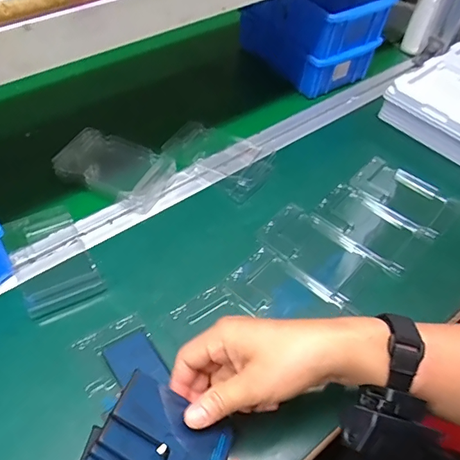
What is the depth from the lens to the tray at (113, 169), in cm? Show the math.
Edges: (65, 146), (164, 189)
Actual size across the line of sight: about 13.0 cm
Size in pixels = sqrt((164 - 65)^2 + (189 - 146)^2) = 108 px
Focal length: about 440 px
Distance from the camera = focal length * actual size / size in pixels = 440 * 13.0 / 108 = 53.0 cm
